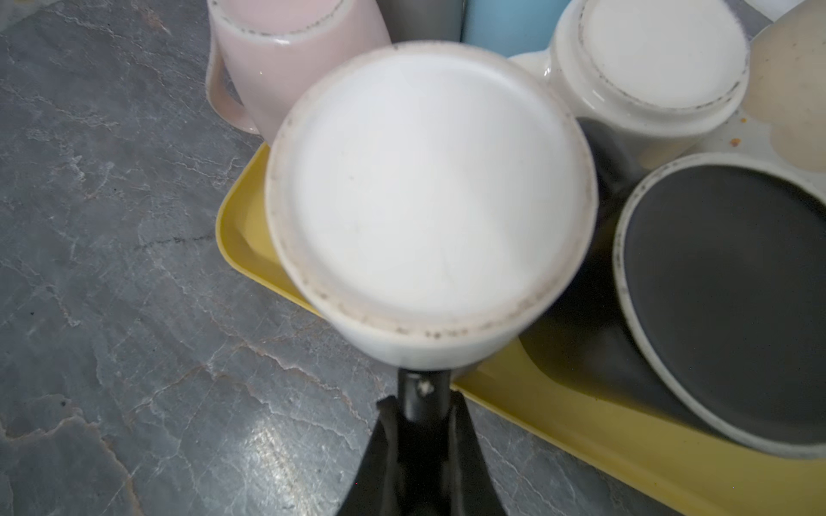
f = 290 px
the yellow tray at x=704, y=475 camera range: 15.3 cm
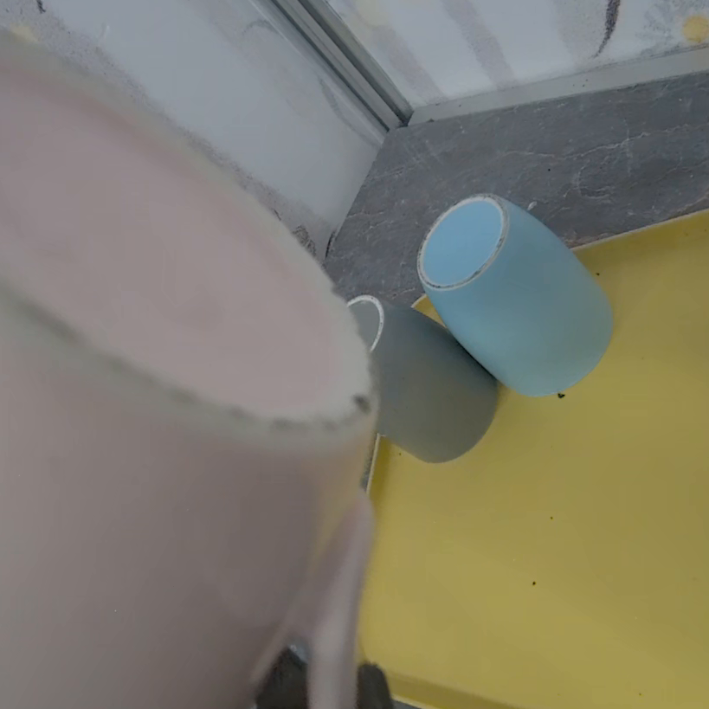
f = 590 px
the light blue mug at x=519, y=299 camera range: 30.9 cm
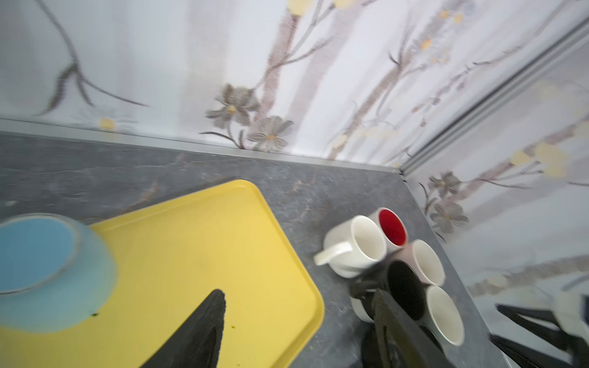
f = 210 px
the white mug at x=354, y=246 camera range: 34.6 cm
